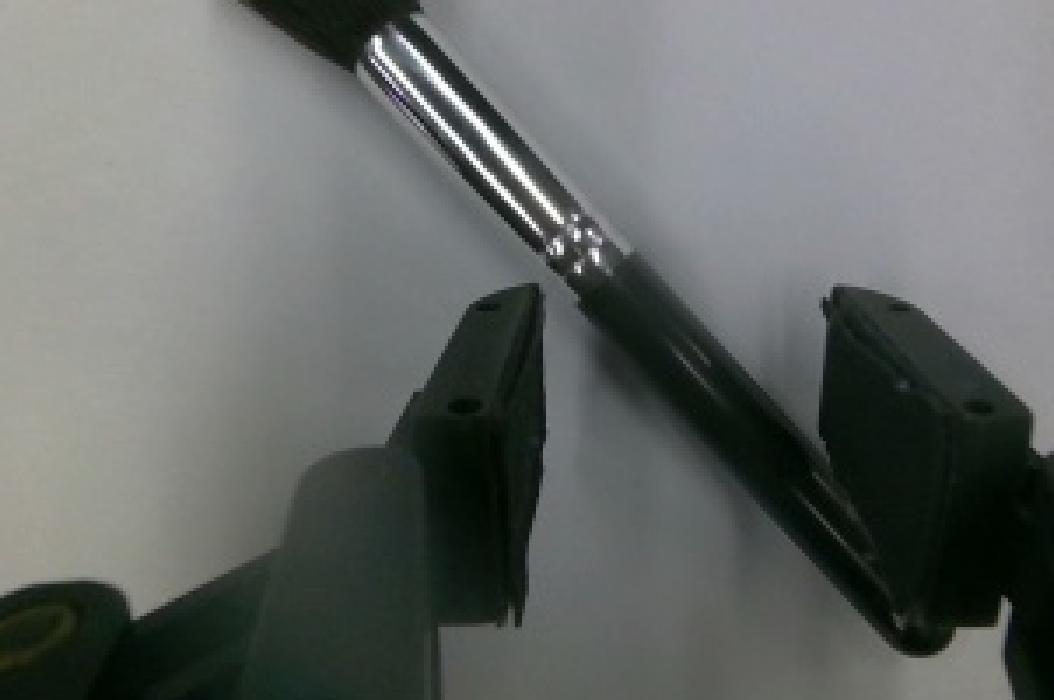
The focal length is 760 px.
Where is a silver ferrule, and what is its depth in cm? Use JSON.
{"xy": [411, 71], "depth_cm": 10.8}
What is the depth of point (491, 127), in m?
0.11
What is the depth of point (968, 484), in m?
0.07
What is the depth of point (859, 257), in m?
0.12
